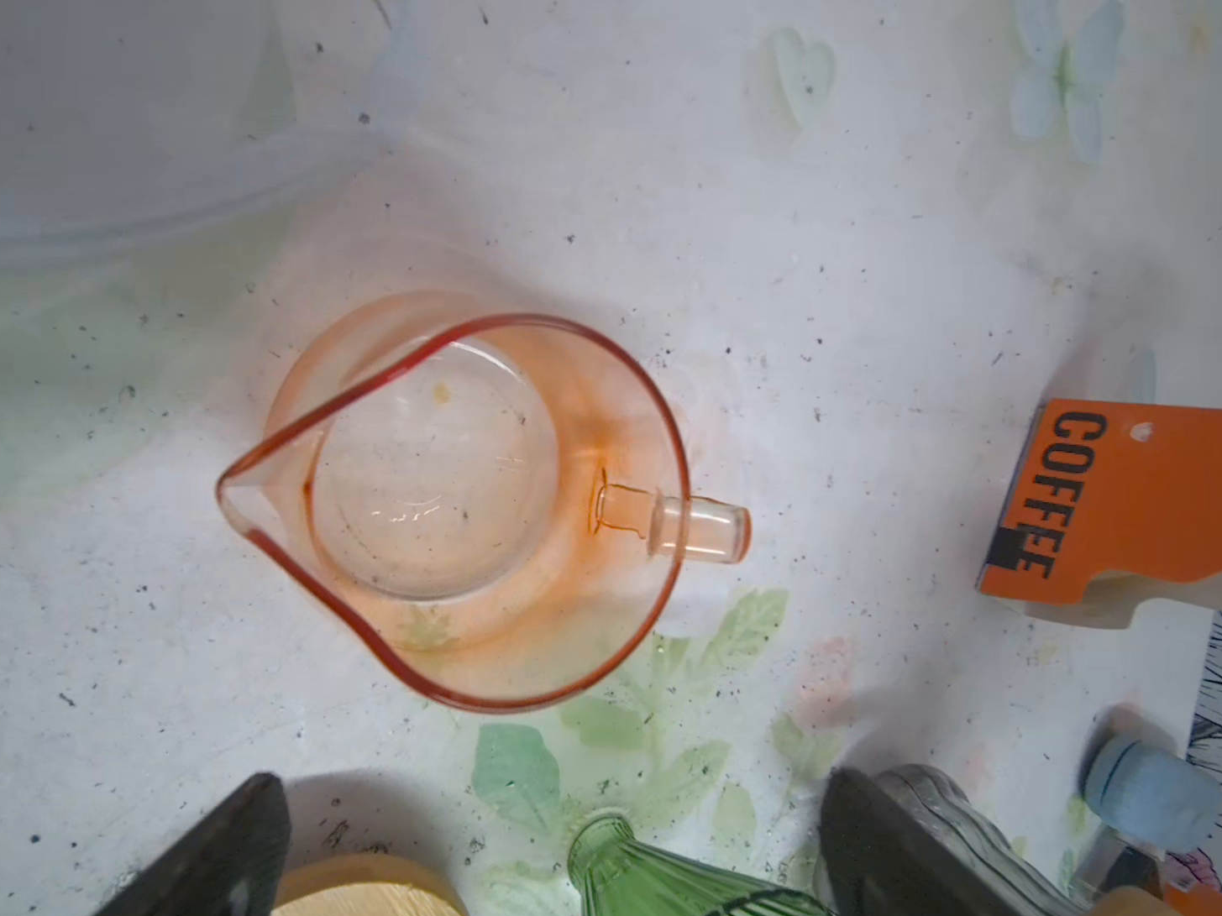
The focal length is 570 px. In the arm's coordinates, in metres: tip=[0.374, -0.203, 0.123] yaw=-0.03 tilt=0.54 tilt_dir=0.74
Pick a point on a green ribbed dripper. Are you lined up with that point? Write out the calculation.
Green ribbed dripper: pixel (671, 911)
Spot straight below the gripper: (424, 613)
Offset right in the picture ≈ 0.056 m
Offset up in the picture ≈ -0.070 m
Picture right, in the arm's axes = (cos(yaw), sin(yaw)) = (cos(-0.03), sin(-0.03)) = (1.000, -0.030)
Picture up, in the arm's axes = (-sin(yaw), cos(yaw)) = (0.030, 1.000)
Move = offset right · picture right + offset up · picture up = 0.056 · (1.000, -0.030) + (-0.070) · (0.030, 1.000) = (0.054, -0.072) m
New position = tip + move = (0.374, -0.203) + (0.054, -0.072) = (0.428, -0.275) m
Length of the move = √(0.054² + (-0.072)²) = 0.090 m
Lined up (within 0.02 m)? 0.090 ≥ 0.02, so no
